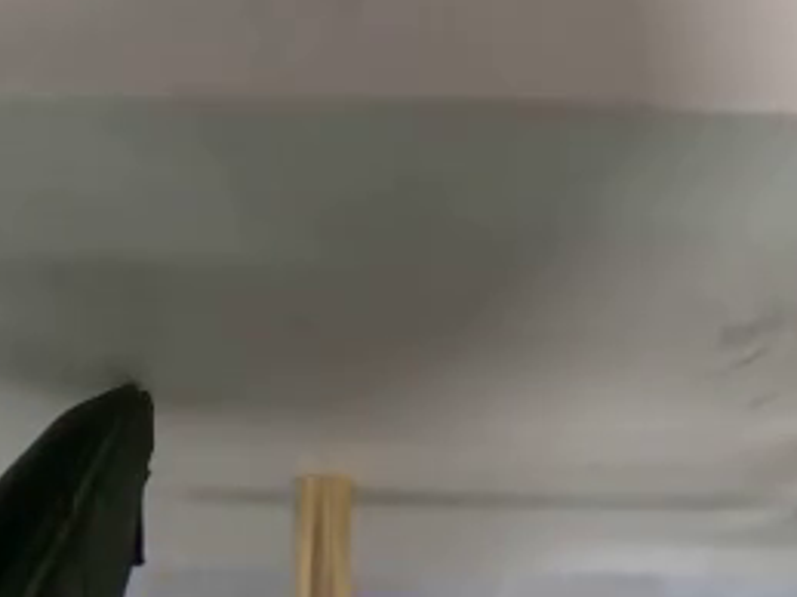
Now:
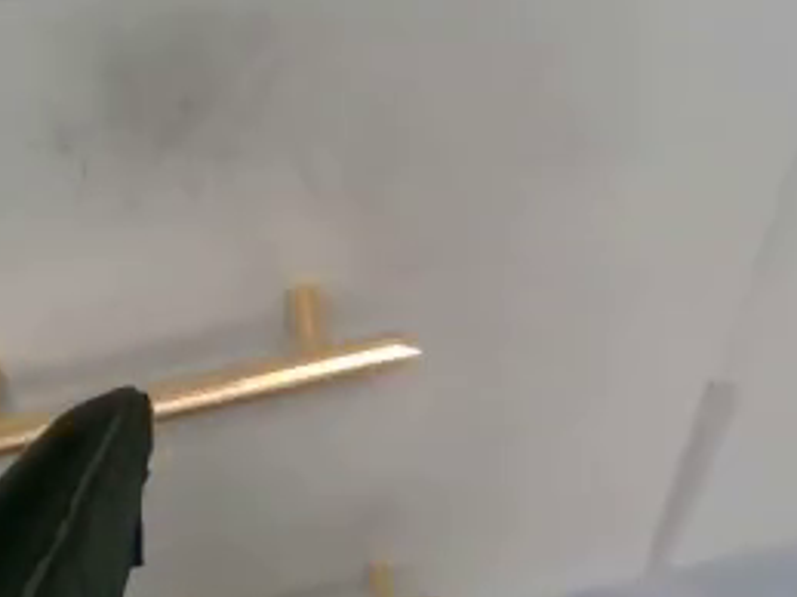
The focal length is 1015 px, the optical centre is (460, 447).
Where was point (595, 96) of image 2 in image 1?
out of view
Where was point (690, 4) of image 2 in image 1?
out of view
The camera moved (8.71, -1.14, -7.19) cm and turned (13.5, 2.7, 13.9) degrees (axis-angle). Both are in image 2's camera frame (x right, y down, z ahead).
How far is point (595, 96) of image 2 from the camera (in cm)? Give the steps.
Same point in image 1: out of view, so can't triangulate
Depth ≈ 29.0 cm
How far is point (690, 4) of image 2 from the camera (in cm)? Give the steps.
Same point in image 1: out of view, so can't triangulate
Depth ≈ 27.2 cm
